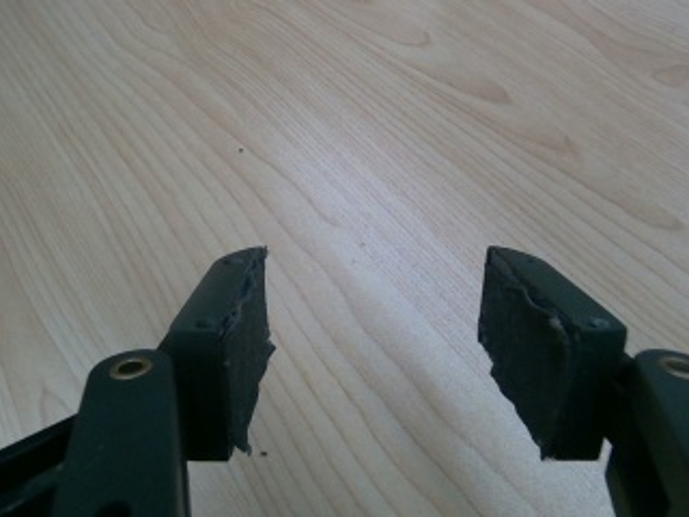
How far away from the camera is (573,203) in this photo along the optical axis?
0.596 ft

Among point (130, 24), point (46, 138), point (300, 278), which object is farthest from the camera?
point (130, 24)

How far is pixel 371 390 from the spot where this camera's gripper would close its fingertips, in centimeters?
6.3

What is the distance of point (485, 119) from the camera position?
0.662ft

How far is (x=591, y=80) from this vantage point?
0.668ft

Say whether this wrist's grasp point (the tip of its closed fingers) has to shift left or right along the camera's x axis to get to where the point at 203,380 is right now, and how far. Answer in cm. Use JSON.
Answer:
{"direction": "left", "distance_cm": 2.8}

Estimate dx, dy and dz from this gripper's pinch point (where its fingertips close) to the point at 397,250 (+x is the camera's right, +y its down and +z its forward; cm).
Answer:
(1.4, -0.9, 7.0)

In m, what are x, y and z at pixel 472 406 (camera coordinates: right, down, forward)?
(0.043, 0.049, 0.156)

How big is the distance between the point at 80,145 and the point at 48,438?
0.198 m

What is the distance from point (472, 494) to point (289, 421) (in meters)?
0.063

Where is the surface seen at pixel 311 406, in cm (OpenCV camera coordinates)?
(-1.2, 5.1, 16.2)

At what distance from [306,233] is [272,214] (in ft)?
0.059

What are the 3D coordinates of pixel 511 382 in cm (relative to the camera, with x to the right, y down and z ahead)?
(3.1, 2.3, 8.7)

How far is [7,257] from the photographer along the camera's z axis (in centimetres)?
20.3

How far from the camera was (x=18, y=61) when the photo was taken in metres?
0.255

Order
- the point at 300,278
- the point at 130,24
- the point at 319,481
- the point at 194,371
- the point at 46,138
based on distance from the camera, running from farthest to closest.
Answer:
1. the point at 130,24
2. the point at 46,138
3. the point at 300,278
4. the point at 319,481
5. the point at 194,371

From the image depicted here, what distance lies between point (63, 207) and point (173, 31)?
0.370ft

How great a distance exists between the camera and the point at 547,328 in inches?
2.94

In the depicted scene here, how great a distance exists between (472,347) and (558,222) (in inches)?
2.36

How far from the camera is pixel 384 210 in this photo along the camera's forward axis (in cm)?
19.0

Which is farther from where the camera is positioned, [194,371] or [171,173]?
[171,173]

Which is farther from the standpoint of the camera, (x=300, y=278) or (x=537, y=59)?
(x=537, y=59)

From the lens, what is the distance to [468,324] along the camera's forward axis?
6.60 inches

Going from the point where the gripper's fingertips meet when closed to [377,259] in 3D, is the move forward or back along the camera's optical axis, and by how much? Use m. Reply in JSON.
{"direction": "forward", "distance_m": 0.069}

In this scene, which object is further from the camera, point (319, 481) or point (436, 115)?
point (436, 115)

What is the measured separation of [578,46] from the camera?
0.212m
